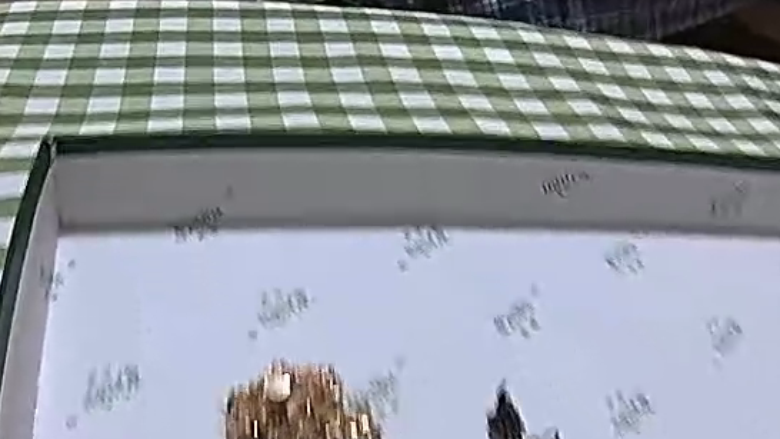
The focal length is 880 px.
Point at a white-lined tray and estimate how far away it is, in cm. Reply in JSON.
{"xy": [660, 312], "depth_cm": 28.8}
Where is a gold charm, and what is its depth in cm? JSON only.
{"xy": [296, 409], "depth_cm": 23.7}
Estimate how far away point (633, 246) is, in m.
0.312
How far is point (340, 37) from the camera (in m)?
0.445
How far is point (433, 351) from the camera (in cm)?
26.1
